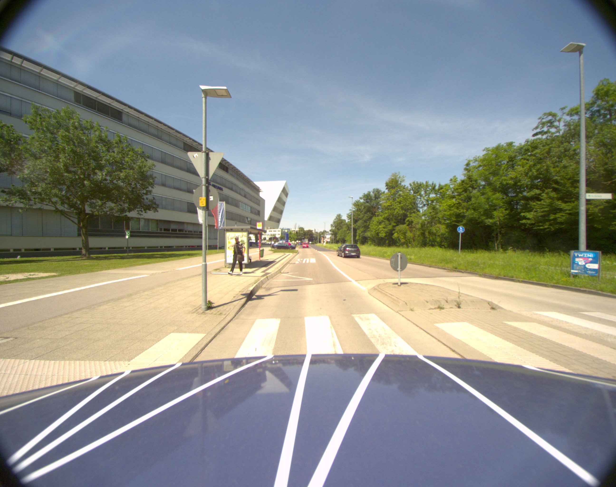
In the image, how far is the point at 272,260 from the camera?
18.7m

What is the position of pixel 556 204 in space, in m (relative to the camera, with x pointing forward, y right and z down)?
(15.17, 17.37, -2.88)

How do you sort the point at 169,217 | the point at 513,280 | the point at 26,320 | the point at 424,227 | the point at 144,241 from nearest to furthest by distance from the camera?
the point at 26,320 < the point at 513,280 < the point at 144,241 < the point at 169,217 < the point at 424,227

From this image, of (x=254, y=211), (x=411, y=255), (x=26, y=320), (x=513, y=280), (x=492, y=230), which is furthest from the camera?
(x=254, y=211)

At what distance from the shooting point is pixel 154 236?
1207 inches

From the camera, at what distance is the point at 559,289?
7.55 metres

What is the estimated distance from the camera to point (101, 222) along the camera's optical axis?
2522cm

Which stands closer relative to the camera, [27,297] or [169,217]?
[27,297]

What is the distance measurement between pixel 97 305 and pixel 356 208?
7481 cm

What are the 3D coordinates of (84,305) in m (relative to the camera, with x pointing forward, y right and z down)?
(5.50, -5.72, 1.50)

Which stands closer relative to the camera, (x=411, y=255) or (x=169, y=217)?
(x=411, y=255)

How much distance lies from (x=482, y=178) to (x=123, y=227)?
40.9 meters

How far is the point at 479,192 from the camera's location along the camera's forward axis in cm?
2278

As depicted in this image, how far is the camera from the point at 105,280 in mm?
8657

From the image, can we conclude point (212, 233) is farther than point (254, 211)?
No

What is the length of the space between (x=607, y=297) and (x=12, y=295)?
17406 mm

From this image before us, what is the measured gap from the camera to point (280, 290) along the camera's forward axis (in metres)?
8.13

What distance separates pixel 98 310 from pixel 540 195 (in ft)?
88.8

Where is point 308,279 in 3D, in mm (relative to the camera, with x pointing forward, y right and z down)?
(10336, -22, 1600)

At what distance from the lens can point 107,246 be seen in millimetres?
25647

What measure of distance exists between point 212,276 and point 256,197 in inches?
2234

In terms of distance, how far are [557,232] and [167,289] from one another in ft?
85.6

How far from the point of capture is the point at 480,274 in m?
11.0
